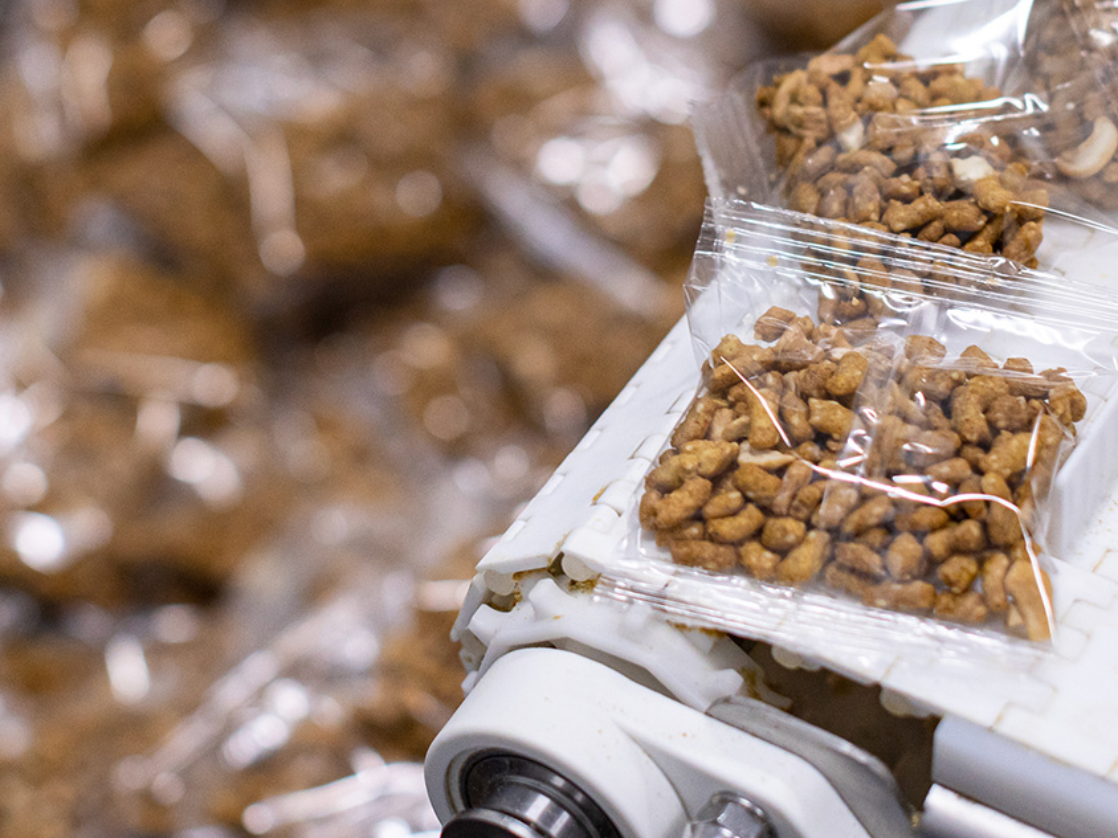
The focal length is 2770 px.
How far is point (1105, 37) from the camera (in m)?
0.615
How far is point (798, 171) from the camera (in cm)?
60.8
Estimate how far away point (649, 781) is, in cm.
55.7
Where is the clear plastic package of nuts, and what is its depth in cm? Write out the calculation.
Location: (868, 440)
Edge pixels: (659, 603), (1065, 282)
Span in the image = √((1065 − 659)² + (603 − 282)²) = 518 px
Real span ≈ 10.5 cm
Distance = focal length × real span / span in the image = 2770 × 10.5 / 518 = 56.1 cm
